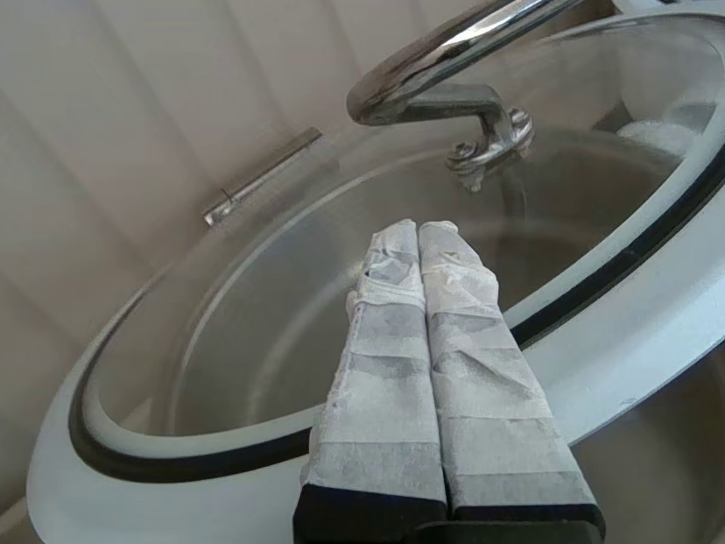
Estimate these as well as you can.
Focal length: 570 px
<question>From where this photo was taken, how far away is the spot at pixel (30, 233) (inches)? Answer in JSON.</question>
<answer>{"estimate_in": 14.3}</answer>
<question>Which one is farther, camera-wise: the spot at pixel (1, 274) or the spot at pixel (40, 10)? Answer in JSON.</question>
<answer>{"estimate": "spot at pixel (1, 274)"}</answer>
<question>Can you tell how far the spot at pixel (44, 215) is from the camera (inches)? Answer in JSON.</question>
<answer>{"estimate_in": 14.3}</answer>
